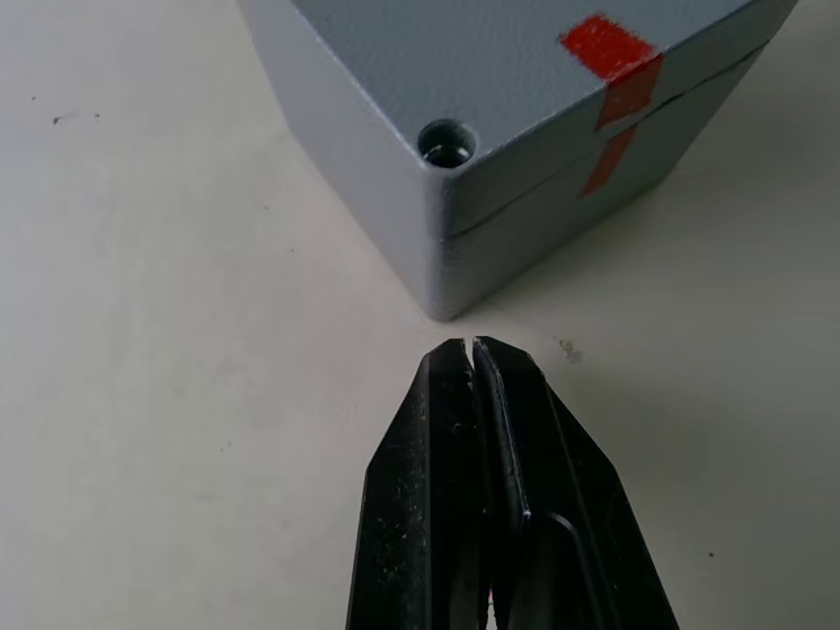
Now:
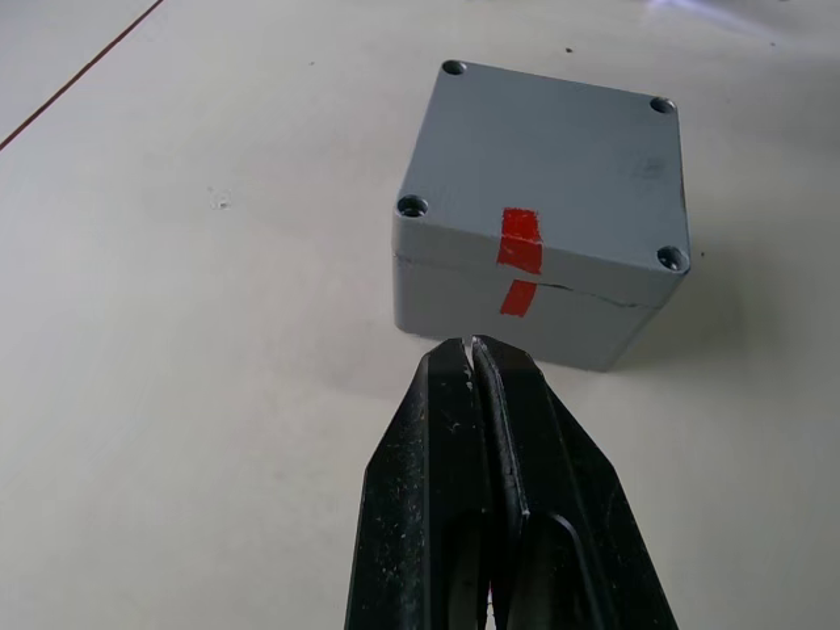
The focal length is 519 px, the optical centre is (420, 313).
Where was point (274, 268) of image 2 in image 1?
[142, 203]
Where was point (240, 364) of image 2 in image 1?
[117, 352]
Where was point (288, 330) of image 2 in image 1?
[175, 289]
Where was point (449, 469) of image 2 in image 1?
on the gripper
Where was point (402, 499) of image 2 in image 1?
on the gripper
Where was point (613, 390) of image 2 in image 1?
[645, 284]
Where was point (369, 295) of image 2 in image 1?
[281, 216]
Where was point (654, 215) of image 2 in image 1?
out of view
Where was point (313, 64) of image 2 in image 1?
out of view
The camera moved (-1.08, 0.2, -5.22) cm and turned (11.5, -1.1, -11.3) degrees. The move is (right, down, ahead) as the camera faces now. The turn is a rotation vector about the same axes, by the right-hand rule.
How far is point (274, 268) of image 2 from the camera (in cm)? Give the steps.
In image 1: (142, 203)
Lens distortion: small
Corrected for the turn = (142, 203) rotated by (-11.5, 1.1, 11.3) degrees = (179, 260)
Parallax in x = 179 - 274 = -95 px
Pixels from centre = 179 - 420 = -241 px
Depth = (focal length × move right - pixels from centre × move ahead) / parallax = (519 × (-1.08) - (-241) × (-5.22)) / (-95) = (-560.52 - 1258.02) / (-95) = -1818.54 / (-95) = 19.1 cm
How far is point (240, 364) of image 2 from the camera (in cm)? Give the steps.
In image 1: (117, 352)
Lens distortion: small
Corrected for the turn = (117, 352) rotated by (-11.5, 1.1, 11.3) degrees = (111, 397)
Parallax in x = 111 - 240 = -129 px
Pixels from centre = 111 - 420 = -309 px
Depth = (focal length × move right - pixels from centre × move ahead) / parallax = (519 × (-1.08) - (-309) × (-5.22)) / (-129) = (-560.52 - 1612.98) / (-129) = -2173.5 / (-129) = 16.8 cm
